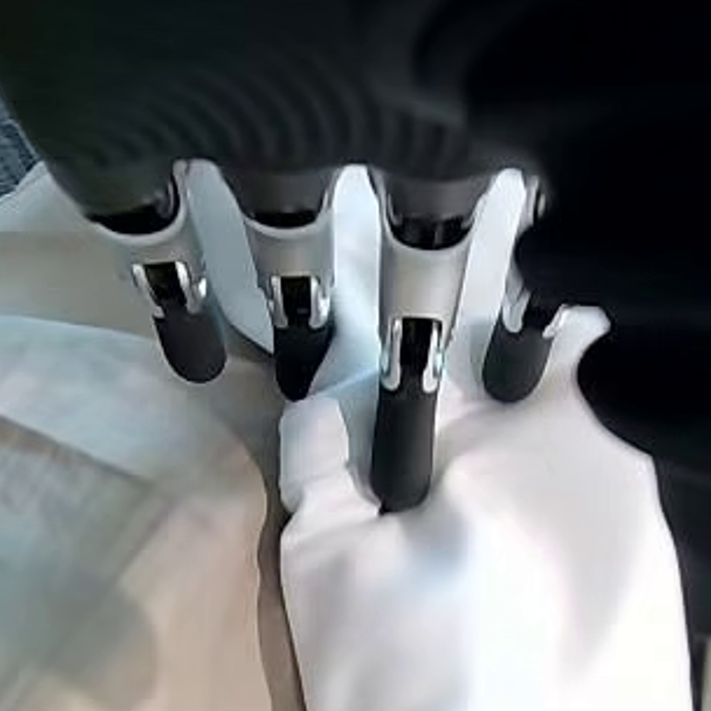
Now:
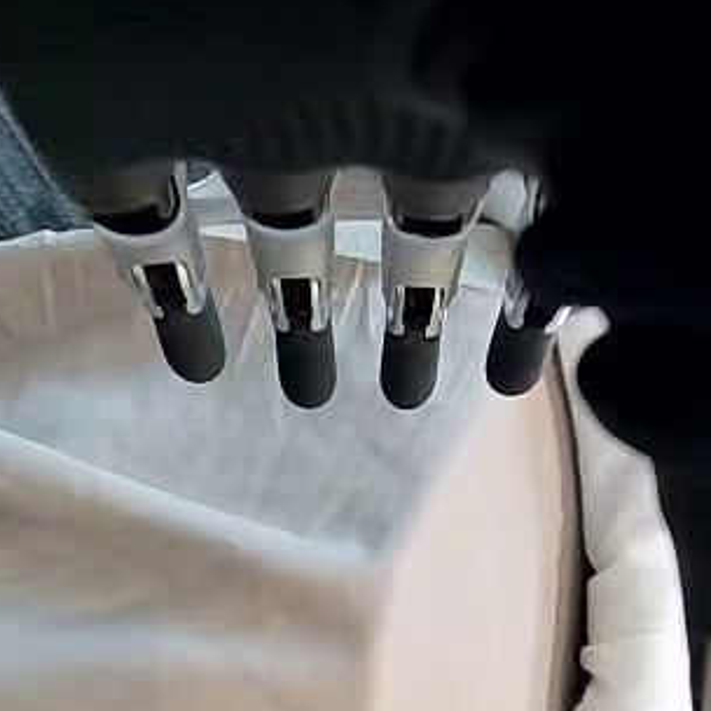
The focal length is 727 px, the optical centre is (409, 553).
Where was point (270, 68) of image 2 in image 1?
on the gripper
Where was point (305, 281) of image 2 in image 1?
on the gripper
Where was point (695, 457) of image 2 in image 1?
on the gripper
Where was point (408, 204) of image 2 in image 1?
on the gripper
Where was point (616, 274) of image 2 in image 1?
on the gripper
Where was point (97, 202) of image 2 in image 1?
on the gripper
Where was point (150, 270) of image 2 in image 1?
on the gripper
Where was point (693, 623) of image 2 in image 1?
on the gripper
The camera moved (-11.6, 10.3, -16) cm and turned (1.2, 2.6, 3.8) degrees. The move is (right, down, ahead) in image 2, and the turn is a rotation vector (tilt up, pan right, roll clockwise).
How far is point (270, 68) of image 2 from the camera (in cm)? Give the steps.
In image 1: it moves with the camera, so can't triangulate
Depth: about 6.2 cm
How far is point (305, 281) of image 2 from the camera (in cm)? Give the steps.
In image 1: it moves with the camera, so can't triangulate
Depth: about 15.7 cm
